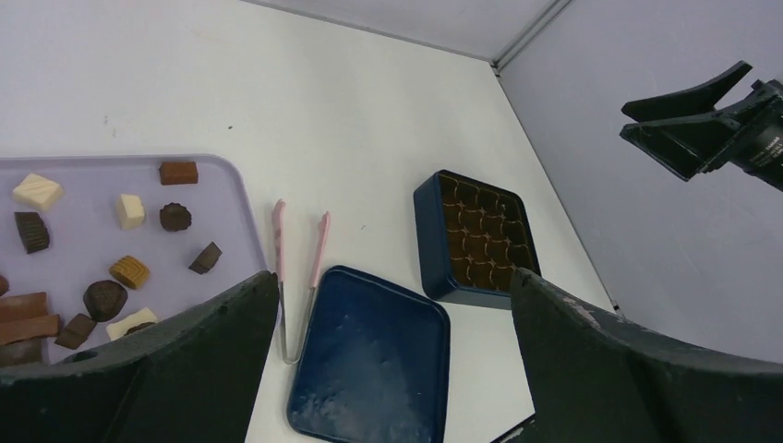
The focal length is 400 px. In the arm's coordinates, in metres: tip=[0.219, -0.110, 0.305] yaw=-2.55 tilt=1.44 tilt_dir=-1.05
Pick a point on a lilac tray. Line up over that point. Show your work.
Lilac tray: at (58, 271)
Where the gripper would land: (231, 386)
Error right in the picture ≈ -0.159 m
Error up in the picture ≈ 0.078 m
Picture right, in the arm's axes = (cos(yaw), sin(yaw)) = (cos(-2.55), sin(-2.55)) = (-0.830, -0.558)
Picture up, in the arm's axes = (-sin(yaw), cos(yaw)) = (0.558, -0.830)
Move = error right × picture right + error up × picture up = -0.159 × (-0.830, -0.558) + 0.078 × (0.558, -0.830) = (0.175, 0.024) m
Goal = tip + move = (0.219, -0.110) + (0.175, 0.024) = (0.394, -0.086) m
Distance to move = √(0.175² + 0.024²) = 0.177 m
Already lined up (within 0.02 m)? 0.177 ≥ 0.02, so no
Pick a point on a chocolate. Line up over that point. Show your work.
Chocolate: at (104, 297)
Where the gripper would land: (231, 386)
Error right in the picture ≈ -0.118 m
Error up in the picture ≈ 0.058 m
Picture right, in the arm's axes = (cos(yaw), sin(yaw)) = (cos(-2.55), sin(-2.55)) = (-0.830, -0.558)
Picture up, in the arm's axes = (-sin(yaw), cos(yaw)) = (0.558, -0.830)
Move = error right × picture right + error up × picture up = -0.118 × (-0.830, -0.558) + 0.058 × (0.558, -0.830) = (0.130, 0.018) m
Goal = tip + move = (0.219, -0.110) + (0.130, 0.018) = (0.349, -0.092) m
Distance to move = √(0.130² + 0.018²) = 0.131 m
Already lined up (within 0.02 m)? 0.131 ≥ 0.02, so no
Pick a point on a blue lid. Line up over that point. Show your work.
Blue lid: at (370, 382)
Where the gripper would land: (231, 386)
Error right in the picture ≈ 0.147 m
Error up in the picture ≈ 0.016 m
Picture right, in the arm's axes = (cos(yaw), sin(yaw)) = (cos(-2.55), sin(-2.55)) = (-0.830, -0.558)
Picture up, in the arm's axes = (-sin(yaw), cos(yaw)) = (0.558, -0.830)
Move = error right × picture right + error up × picture up = 0.147 × (-0.830, -0.558) + 0.016 × (0.558, -0.830) = (-0.113, -0.095) m
Goal = tip + move = (0.219, -0.110) + (-0.113, -0.095) = (0.106, -0.205) m
Distance to move = √((-0.113)² + (-0.095)²) = 0.148 m
Already lined up (within 0.02 m)? 0.148 ≥ 0.02, so no
